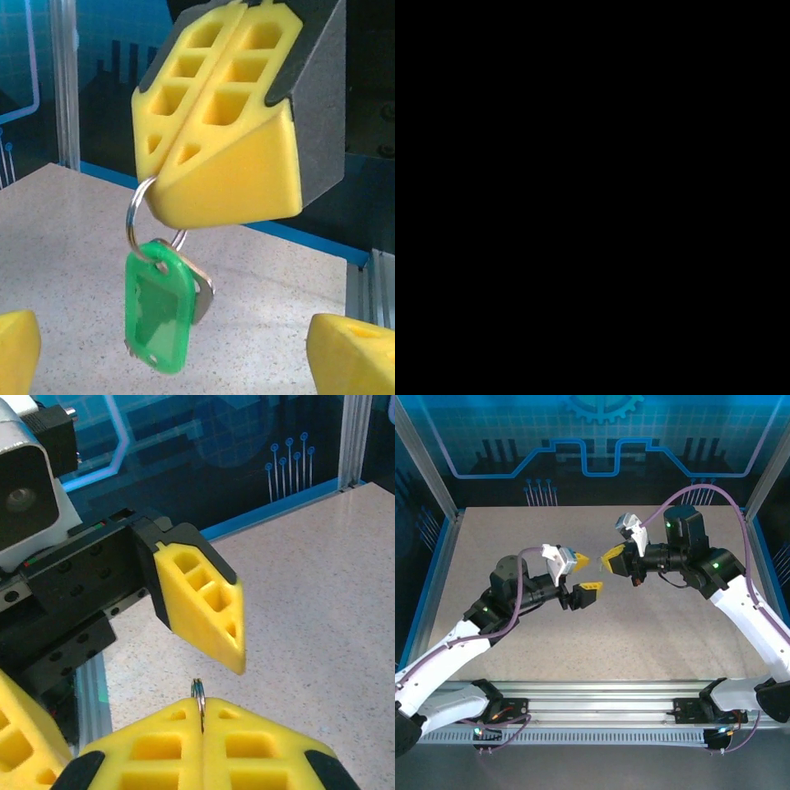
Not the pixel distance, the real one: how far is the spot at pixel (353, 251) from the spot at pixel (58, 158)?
714 mm

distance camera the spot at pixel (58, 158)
879 mm

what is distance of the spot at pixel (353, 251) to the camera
735 mm

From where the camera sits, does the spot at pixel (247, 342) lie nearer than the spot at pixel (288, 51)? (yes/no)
no

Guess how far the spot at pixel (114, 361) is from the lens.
438 mm

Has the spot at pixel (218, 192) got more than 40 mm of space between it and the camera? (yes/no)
yes

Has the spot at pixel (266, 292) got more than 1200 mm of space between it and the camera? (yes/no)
no

